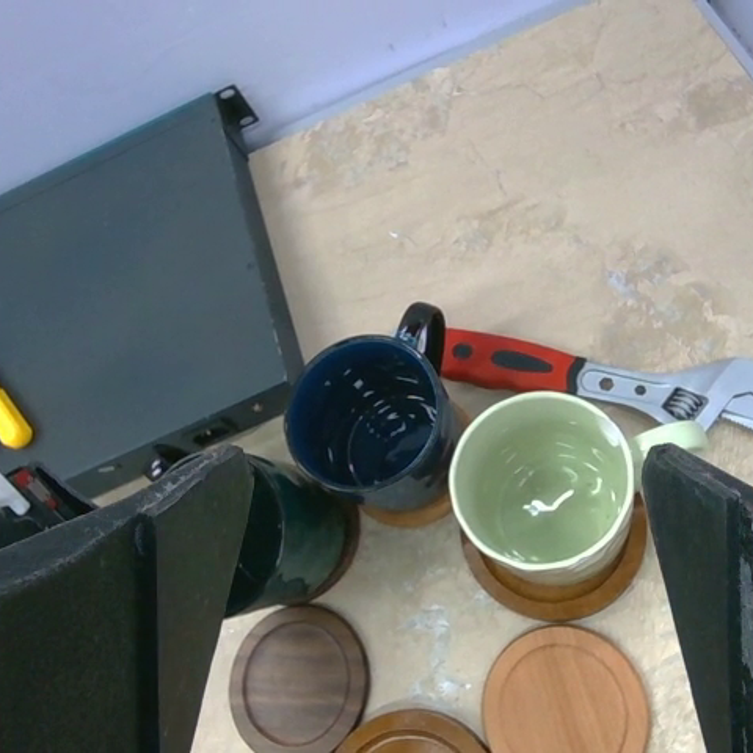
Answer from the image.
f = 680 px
Question: Which sideways direction is away from the ringed reddish-brown wooden coaster seen at (x=300, y=665) for the gripper, left or right?
A. right
B. left
Answer: A. right

Question: State whether the navy mug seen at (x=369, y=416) appears to the right or left of the fingertips in the image.
A. right
B. left
Answer: B. left

Question: What direction should the gripper shift laterally to get farther from the tan coaster seen at (x=545, y=603)?
A. right
B. left
Answer: B. left

Question: If the navy mug were slid to the tan coaster seen at (x=545, y=603), which way would it move in the image, down or up?
A. down
B. up
Answer: A. down

Question: in the photo, does the ringed reddish-brown wooden coaster seen at (x=300, y=665) have to go down or up to get to the navy mug?
A. up
B. down
Answer: A. up

Question: Does pushing the gripper 30 centimeters ahead make its fingertips overshoot the navy mug?
A. No
B. Yes
Answer: B. Yes

